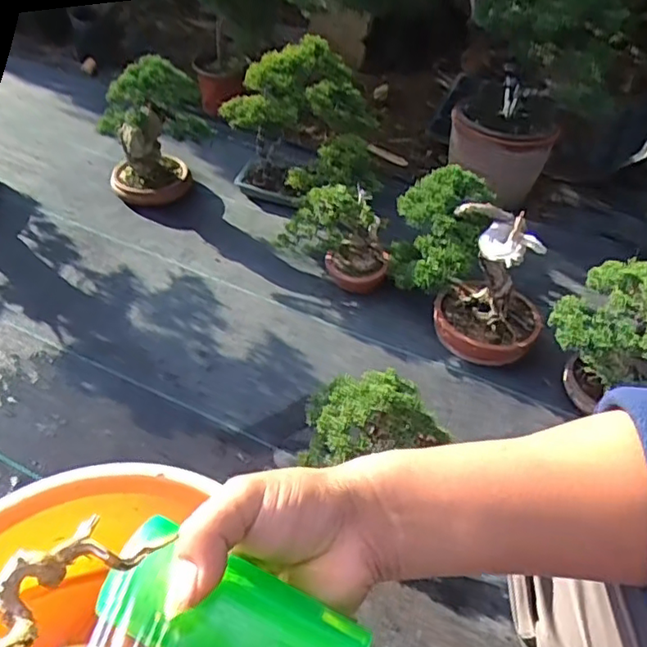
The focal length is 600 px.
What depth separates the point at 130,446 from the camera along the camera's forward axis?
825 millimetres

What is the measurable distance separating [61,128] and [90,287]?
21.42 inches

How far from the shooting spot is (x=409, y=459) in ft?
1.07

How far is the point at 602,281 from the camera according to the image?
0.82 metres

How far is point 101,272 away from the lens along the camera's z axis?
3.546 ft

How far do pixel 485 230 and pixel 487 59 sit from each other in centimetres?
109.9

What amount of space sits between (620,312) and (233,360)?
564 mm

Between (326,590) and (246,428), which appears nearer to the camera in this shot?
(326,590)

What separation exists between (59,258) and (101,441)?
431mm

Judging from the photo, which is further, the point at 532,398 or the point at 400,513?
the point at 532,398

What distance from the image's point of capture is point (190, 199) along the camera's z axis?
1.26 meters

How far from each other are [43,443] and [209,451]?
222 mm

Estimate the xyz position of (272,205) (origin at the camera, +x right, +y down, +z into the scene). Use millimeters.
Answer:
(-108, -251, 1261)

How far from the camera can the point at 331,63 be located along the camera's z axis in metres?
1.15

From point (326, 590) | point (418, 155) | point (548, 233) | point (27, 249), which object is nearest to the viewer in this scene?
point (326, 590)

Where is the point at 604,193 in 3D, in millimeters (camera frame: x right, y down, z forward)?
(644, -298, 1366)

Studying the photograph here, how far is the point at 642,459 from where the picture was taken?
12.12 inches

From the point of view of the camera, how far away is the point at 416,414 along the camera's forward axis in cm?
70.0

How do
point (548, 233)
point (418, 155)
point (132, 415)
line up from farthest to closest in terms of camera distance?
1. point (418, 155)
2. point (548, 233)
3. point (132, 415)

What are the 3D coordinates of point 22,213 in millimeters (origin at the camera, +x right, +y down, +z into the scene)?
(-595, -218, 1177)

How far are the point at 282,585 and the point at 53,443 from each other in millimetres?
617

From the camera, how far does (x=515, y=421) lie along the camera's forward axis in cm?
89.7

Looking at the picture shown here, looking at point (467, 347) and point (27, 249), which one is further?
point (27, 249)
